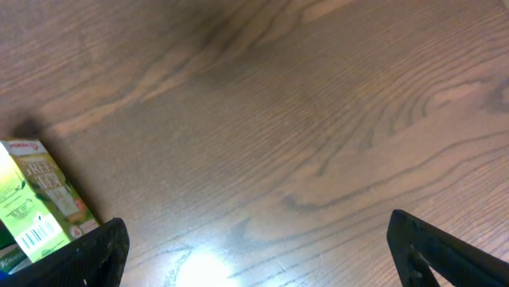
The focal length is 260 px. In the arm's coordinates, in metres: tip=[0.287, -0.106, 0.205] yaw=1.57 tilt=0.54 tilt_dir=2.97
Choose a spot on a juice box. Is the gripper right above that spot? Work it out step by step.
Juice box: at (46, 216)
Where the gripper would land: (235, 189)
Error right in the picture ≈ -0.175 m
Error up in the picture ≈ -0.019 m
Picture right, in the arm's axes = (cos(yaw), sin(yaw)) = (cos(1.57), sin(1.57)) = (0.001, 1.000)
Picture up, in the arm's axes = (-sin(yaw), cos(yaw)) = (-1.000, 0.001)
Move = error right × picture right + error up × picture up = -0.175 × (0.001, 1.000) + (-0.019) × (-1.000, 0.001) = (0.019, -0.175) m
Goal = tip + move = (0.287, -0.106) + (0.019, -0.175) = (0.306, -0.281) m
Distance to move = √(0.019² + (-0.175)²) = 0.176 m
Lined up (within 0.02 m)? 0.176 ≥ 0.02, so no
